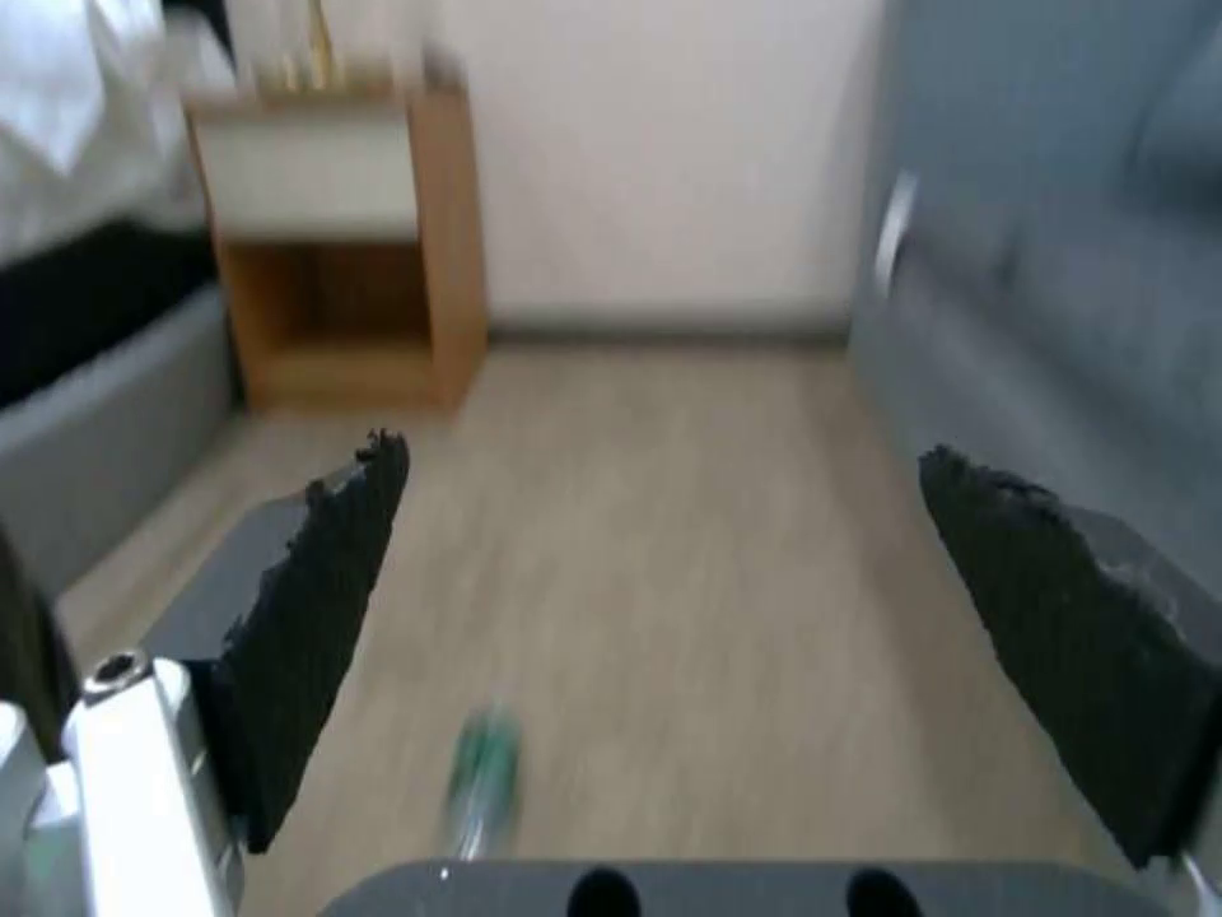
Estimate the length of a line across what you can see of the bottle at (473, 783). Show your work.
Real size ~ 5.8 cm
Edges: (449, 782), (515, 785)
Size in the image = sqrt((515 - 449)**2 + (785 - 782)**2) = 66 px
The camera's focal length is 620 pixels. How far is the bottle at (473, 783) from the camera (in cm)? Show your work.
Distance = focal length * real size / size in the image = 620 * 5.8 / 66 = 54.5 cm
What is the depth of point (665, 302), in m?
1.374
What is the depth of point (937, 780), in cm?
59.2
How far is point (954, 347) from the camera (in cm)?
78.4
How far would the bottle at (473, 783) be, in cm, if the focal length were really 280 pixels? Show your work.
Distance = focal length * real size / size in the image = 280 * 5.8 / 66 = 24.6 cm
